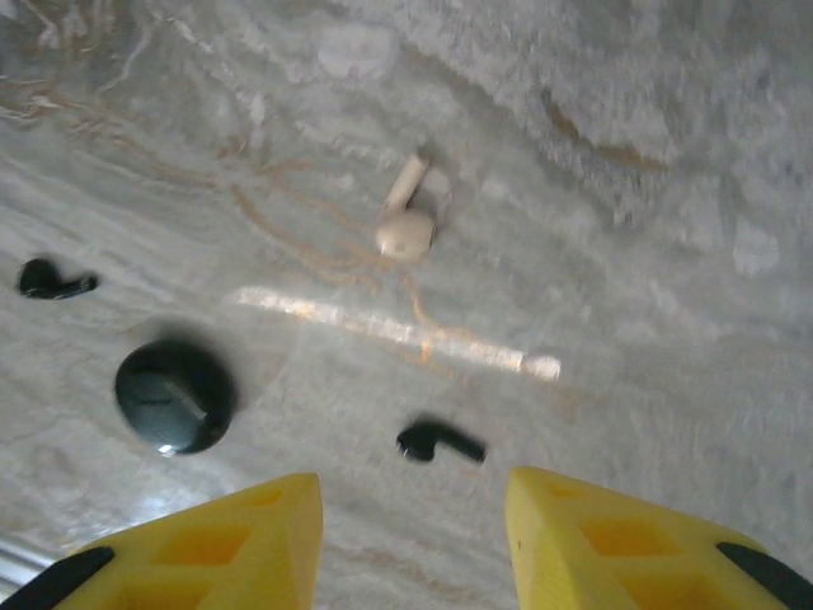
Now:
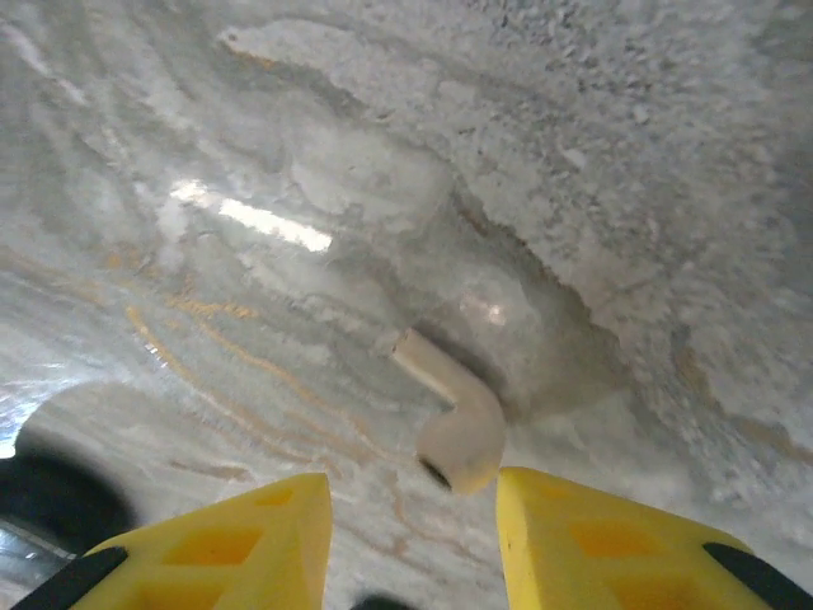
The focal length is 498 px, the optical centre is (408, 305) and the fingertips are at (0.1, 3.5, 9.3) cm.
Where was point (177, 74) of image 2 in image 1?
[257, 20]
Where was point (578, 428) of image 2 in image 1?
[513, 190]
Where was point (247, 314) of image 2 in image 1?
[302, 165]
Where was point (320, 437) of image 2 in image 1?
[356, 256]
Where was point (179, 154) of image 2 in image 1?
[260, 67]
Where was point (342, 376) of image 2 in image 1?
[363, 196]
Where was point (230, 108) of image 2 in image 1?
[284, 31]
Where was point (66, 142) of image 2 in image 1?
[201, 79]
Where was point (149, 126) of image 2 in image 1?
[244, 55]
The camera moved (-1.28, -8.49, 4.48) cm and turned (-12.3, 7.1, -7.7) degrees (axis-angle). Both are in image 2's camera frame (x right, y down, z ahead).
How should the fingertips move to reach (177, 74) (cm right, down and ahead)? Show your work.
Same point in image 1: (257, 20)
Lens distortion: small
With the camera's turn undone = (257, 20) rotated by (12.3, -7.1, 7.7) degrees = (210, -192)
Disparity in y = -192 - 74 = -266 px
Pixels from centre = -192 - 305 = -497 px
Depth = (focal length * move down - pixels from centre * move ahead) / disparity = (498 * (-8.49) - (-497) * 4.48) / (-266) = (-4228.02 - (-2226.56)) / (-266) = -2001.46 / (-266) = 7.5 cm
Right of the camera = (x - centre x) * depth / focal length = (177 - 408) * 7.5 / 498 = -3.5 cm
Down from the camera = (y - centre y) * depth / focal length = (74 - 305) * 7.5 / 498 = -3.5 cm
From the fingertips = (right, down, depth) - fingertips = (-3.5, -3.5, 7.5) - (0.1, 3.5, 9.3) = (-3.6, -7.0, -1.8) cm
Would the fingertips close on that exact spot? no
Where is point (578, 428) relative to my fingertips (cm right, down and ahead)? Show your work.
Same point in image 1: (513, 190)
Lens distortion: small
With the camera's turn undone = (513, 190) rotated by (12.3, -7.1, 7.7) degrees = (478, 86)
Disparity in y = 86 - 428 = -342 px
Pixels from centre = 86 - 305 = -219 px
Depth = (focal length * move down - pixels from centre * move ahead) / disparity = (498 * (-8.49) - (-219) * 4.48) / (-342) = (-4228.02 - (-981.12)) / (-342) = -3246.9 / (-342) = 9.5 cm
Right of the camera = (x - centre x) * depth / focal length = (578 - 408) * 9.5 / 498 = 3.2 cm
Down from the camera = (y - centre y) * depth / focal length = (428 - 305) * 9.5 / 498 = 2.3 cm
From the fingertips = (right, down, depth) - fingertips = (3.2, 2.3, 9.5) - (0.1, 3.5, 9.3) = (3.1, -1.2, 0.2) cm
Would the fingertips close on that exact spot? maybe
